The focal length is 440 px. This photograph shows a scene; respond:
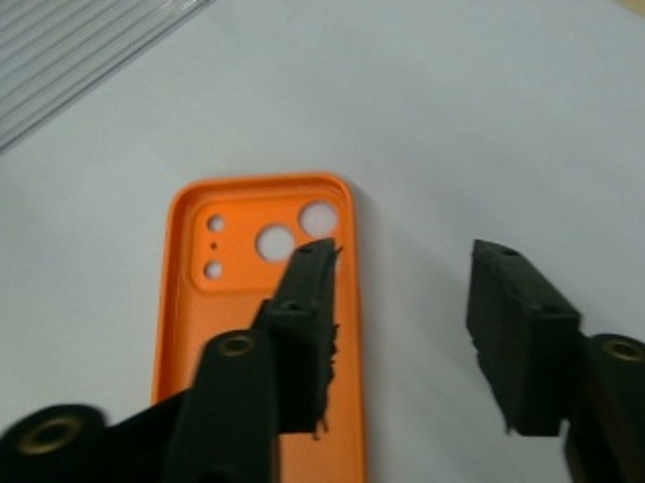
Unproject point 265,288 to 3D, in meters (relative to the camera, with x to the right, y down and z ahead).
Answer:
(-0.023, 0.019, 0.180)

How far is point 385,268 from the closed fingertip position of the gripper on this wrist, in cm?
6.6

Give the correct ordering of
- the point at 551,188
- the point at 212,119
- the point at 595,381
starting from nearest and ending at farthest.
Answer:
the point at 595,381, the point at 551,188, the point at 212,119

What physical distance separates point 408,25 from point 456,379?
17.1 centimetres

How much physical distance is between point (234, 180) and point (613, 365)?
161 mm

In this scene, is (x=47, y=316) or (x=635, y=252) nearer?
(x=635, y=252)

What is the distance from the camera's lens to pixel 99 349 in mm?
183

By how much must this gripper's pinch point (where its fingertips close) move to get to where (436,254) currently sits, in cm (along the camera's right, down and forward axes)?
(2.8, -0.1, 6.5)

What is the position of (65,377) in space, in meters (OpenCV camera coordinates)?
(-0.101, 0.054, 0.182)

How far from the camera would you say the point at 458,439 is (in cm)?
15.2

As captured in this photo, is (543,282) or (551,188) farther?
(551,188)

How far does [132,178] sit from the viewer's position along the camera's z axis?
0.687 feet

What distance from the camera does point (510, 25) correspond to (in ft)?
0.684

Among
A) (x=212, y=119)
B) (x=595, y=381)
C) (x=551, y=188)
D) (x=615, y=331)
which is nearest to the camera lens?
(x=595, y=381)

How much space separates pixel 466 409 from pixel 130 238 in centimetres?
15.6

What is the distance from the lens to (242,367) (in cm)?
6.7

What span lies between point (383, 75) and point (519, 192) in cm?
8.5

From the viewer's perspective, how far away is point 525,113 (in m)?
0.191

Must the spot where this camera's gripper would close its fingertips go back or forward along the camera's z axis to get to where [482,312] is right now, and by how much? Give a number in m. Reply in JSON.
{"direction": "back", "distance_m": 0.020}

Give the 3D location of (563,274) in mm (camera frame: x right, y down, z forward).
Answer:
(95, 13, 165)

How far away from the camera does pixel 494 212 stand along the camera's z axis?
0.178 m

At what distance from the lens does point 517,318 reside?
7.3cm

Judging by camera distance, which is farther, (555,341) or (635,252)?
(635,252)

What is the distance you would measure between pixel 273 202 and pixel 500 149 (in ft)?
0.337

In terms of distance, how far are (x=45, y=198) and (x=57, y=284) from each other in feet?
0.145

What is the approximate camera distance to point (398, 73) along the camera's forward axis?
20.8 cm

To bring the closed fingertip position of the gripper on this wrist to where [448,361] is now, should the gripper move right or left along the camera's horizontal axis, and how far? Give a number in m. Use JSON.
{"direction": "right", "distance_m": 0.029}
